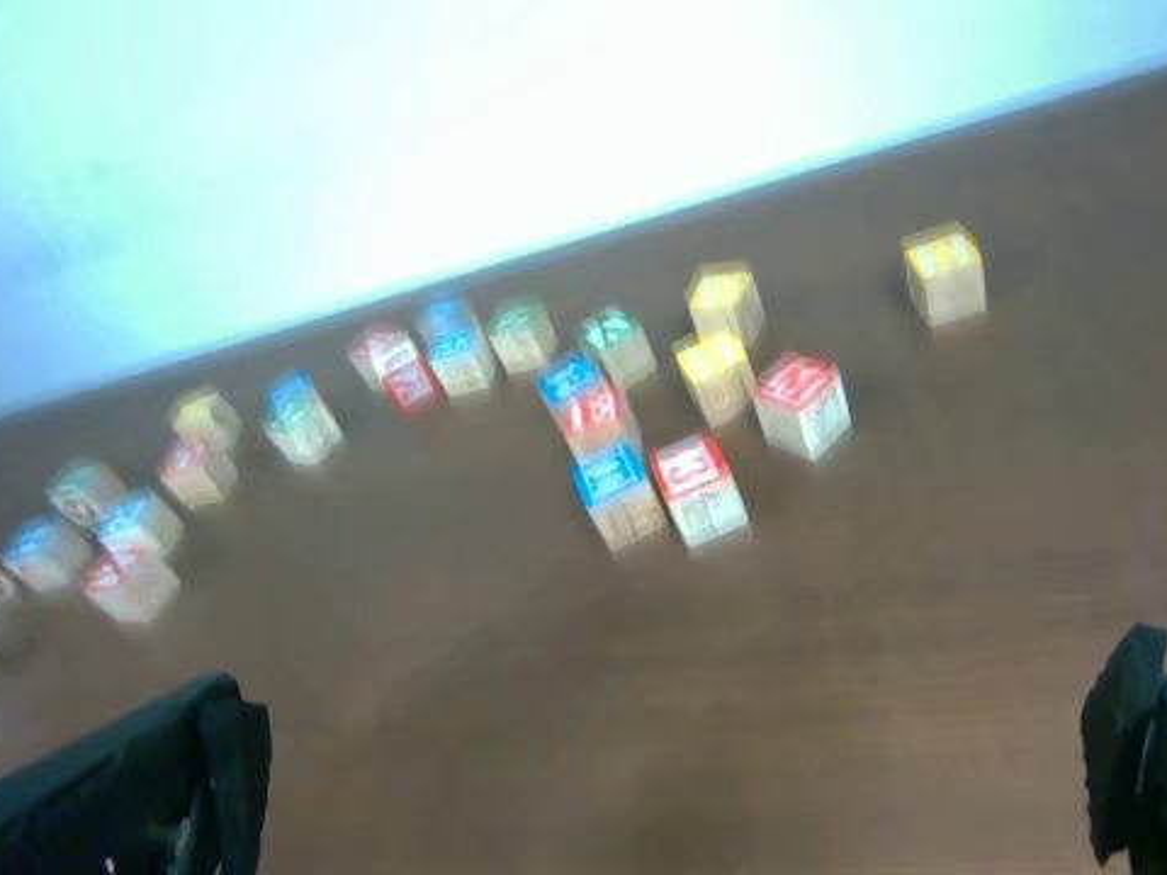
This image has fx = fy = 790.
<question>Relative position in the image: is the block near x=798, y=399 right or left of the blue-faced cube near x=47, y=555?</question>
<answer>Right</answer>
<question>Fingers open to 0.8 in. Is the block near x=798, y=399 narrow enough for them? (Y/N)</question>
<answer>N</answer>
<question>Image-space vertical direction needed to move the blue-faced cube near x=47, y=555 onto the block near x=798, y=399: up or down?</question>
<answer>Up</answer>
